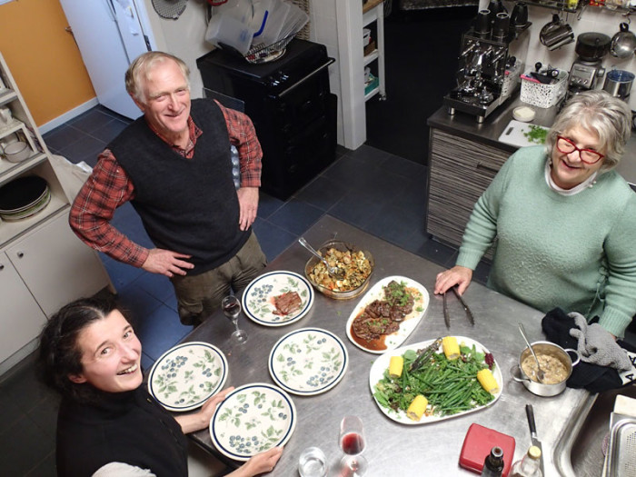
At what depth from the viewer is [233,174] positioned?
8.54 ft

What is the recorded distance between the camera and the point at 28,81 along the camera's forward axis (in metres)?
4.70

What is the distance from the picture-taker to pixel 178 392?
181 centimetres

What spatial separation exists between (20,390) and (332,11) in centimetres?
307

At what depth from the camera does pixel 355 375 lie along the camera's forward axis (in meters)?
1.75

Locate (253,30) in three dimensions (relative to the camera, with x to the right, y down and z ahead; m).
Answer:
(-0.42, -1.36, 3.53)

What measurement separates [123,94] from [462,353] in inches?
163

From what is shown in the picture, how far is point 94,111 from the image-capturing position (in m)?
5.26

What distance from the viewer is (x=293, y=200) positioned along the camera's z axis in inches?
159

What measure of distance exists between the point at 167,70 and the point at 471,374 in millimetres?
1464

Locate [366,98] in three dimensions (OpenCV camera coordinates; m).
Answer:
(0.43, -1.24, 4.79)

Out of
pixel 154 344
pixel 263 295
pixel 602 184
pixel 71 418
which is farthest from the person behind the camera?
pixel 154 344

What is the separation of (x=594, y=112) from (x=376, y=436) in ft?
3.87

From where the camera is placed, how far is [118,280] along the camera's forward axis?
3576mm

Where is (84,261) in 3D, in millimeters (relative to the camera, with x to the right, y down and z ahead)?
(-1395, 136, 3238)

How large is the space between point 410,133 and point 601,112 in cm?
296

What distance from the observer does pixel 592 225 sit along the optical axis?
1.74m

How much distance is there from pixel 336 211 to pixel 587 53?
6.02ft

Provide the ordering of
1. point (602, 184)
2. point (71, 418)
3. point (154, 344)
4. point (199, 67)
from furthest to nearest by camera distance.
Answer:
point (199, 67) → point (154, 344) → point (602, 184) → point (71, 418)

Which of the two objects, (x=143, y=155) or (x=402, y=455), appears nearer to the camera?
(x=402, y=455)

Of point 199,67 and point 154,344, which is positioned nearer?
point 154,344

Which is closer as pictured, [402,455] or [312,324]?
[402,455]

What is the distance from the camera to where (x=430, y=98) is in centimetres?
495
